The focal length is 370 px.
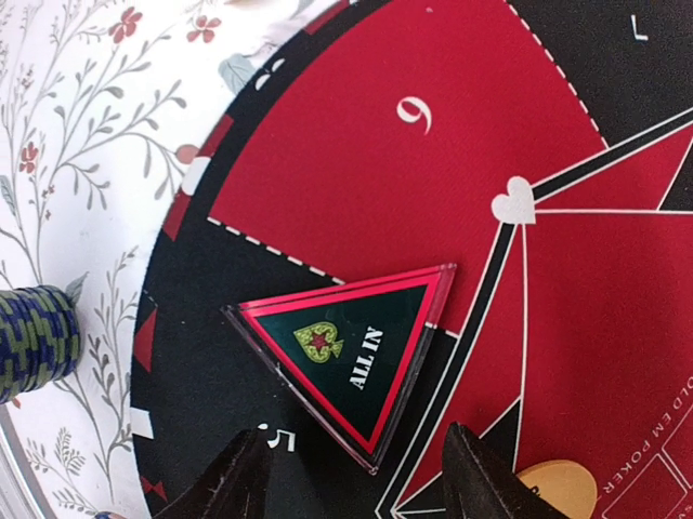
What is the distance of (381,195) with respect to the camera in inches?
4.37

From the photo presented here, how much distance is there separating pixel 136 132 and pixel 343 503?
0.509 ft

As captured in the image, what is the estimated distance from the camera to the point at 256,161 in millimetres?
114

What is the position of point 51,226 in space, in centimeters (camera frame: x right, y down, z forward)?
(-12.7, -1.3, 12.2)

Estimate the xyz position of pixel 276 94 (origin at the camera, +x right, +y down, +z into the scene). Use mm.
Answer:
(-24, -54, 114)

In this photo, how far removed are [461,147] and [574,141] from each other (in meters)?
0.04

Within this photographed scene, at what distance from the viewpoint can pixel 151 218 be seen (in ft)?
0.39

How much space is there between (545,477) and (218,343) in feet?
0.40

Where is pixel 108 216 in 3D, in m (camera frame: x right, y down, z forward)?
(-0.091, -0.015, 0.120)

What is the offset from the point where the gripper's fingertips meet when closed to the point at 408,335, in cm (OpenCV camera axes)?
(1.7, -2.9, 1.4)

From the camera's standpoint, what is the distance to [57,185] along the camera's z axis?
122 mm

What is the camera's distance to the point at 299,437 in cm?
11.0

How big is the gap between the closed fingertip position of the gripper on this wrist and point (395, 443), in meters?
0.02

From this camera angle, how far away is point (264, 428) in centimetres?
11.1

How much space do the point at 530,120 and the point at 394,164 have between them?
0.05 meters

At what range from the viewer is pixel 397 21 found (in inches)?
4.42

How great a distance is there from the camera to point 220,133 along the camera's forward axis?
0.377 feet

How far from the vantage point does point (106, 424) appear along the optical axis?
0.12 meters

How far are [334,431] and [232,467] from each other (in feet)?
0.14

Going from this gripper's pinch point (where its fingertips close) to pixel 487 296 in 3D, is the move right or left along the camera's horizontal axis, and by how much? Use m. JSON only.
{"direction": "right", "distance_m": 0.041}

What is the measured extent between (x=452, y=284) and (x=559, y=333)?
0.04m

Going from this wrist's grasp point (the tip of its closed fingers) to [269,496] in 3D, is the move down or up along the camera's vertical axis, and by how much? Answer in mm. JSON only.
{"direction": "down", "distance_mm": 33}
